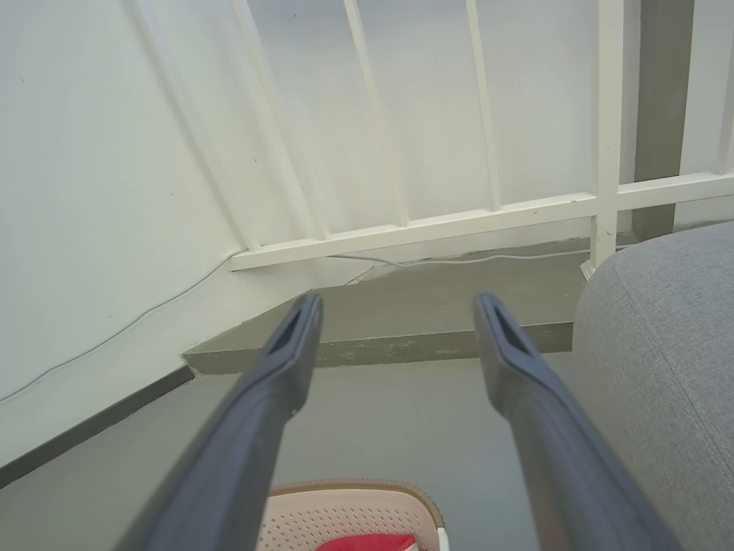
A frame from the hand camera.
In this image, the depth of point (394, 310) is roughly 853 millimeters.
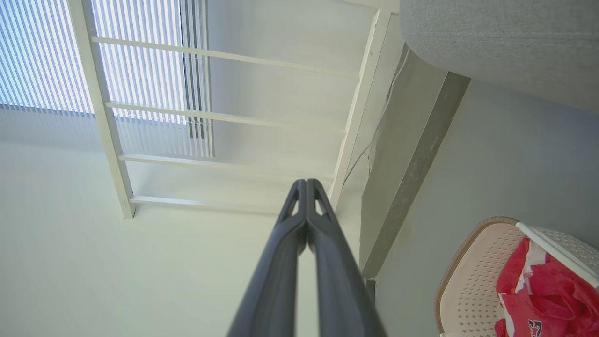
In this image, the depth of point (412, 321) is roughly 716 millimeters.
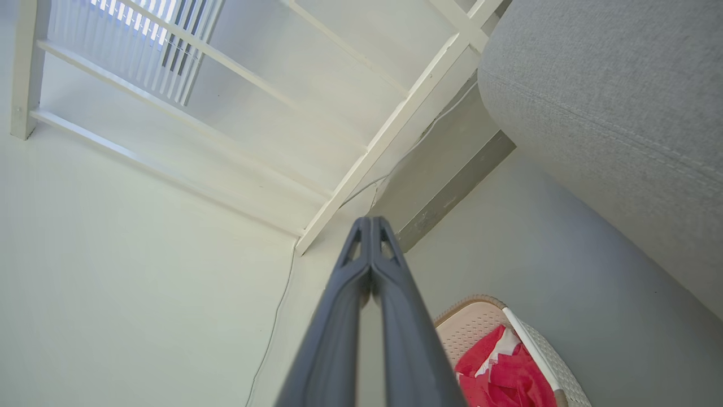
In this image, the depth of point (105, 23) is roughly 656 millimeters.
